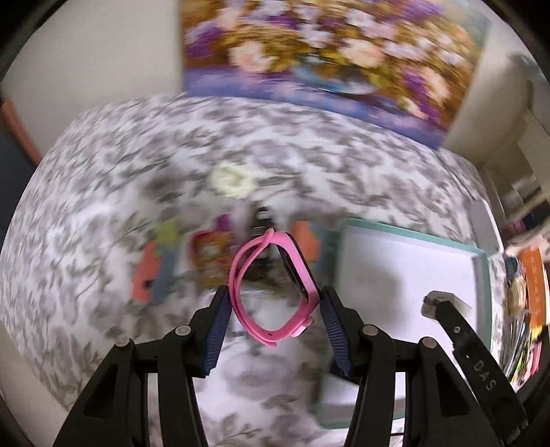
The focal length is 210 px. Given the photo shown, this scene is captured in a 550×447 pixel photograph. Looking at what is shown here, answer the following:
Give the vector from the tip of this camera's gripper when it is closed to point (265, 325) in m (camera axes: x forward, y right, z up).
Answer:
(0.076, -0.009, -0.058)

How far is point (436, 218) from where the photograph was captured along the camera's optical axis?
0.275m

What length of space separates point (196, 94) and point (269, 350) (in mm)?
493

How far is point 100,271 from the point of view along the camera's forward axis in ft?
0.695

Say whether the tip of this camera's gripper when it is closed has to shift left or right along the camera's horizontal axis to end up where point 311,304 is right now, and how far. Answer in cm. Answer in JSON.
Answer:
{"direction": "right", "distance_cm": 2.2}

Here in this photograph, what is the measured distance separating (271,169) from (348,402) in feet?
1.029

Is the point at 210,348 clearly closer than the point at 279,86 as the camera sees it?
Yes

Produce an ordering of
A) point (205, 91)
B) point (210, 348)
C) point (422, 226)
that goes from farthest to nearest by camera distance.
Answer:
point (205, 91) → point (422, 226) → point (210, 348)

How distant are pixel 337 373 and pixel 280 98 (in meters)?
0.453

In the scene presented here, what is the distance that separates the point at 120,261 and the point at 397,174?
44.0cm

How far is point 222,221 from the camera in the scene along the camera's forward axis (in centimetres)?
24.0

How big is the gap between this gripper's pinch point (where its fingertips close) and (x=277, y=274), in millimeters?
99

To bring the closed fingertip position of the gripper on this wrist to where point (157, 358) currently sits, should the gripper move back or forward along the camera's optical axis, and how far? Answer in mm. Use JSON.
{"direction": "back", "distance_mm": 74}

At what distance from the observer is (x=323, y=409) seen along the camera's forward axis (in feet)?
0.549

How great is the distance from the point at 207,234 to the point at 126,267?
0.416ft

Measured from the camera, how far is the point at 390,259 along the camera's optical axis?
0.240m

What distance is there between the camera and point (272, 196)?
0.879ft

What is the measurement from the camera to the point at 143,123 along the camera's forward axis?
334 mm

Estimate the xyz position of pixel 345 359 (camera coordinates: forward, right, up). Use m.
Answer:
(0.066, 0.027, -0.046)

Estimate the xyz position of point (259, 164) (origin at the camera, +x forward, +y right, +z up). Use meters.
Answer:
(0.289, -0.021, 0.102)

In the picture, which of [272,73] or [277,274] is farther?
[272,73]

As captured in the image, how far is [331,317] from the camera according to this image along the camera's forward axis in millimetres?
93

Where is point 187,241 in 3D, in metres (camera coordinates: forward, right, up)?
(0.238, -0.104, -0.006)

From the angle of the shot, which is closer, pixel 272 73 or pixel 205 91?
pixel 272 73

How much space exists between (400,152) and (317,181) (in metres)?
0.207

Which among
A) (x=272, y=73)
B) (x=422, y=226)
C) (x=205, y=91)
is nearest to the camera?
(x=422, y=226)

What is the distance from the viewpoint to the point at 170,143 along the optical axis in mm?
306
